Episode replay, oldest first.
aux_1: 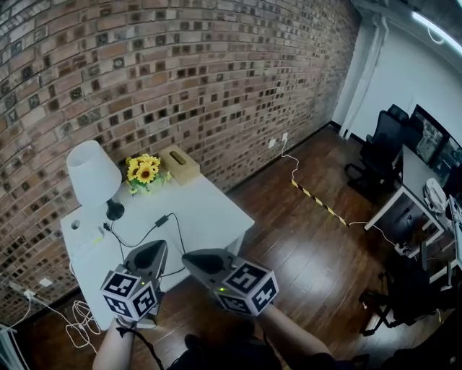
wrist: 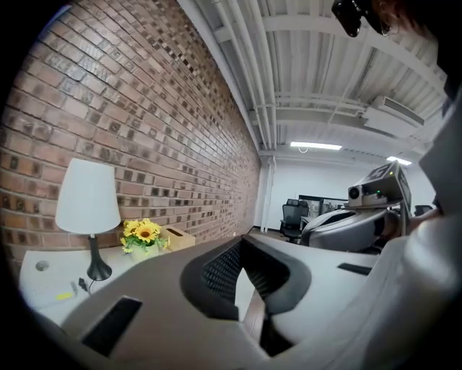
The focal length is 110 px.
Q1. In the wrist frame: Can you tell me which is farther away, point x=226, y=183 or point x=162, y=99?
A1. point x=226, y=183

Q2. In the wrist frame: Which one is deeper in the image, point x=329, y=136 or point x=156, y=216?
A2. point x=329, y=136

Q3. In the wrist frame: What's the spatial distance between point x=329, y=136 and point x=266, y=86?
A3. approx. 2.19 meters

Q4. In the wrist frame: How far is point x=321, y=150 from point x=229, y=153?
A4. approx. 3.10 meters

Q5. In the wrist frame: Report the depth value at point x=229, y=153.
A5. approx. 1.37 meters

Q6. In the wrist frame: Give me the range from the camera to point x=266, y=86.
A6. approx. 1.33 meters

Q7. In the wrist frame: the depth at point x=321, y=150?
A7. approx. 2.83 meters

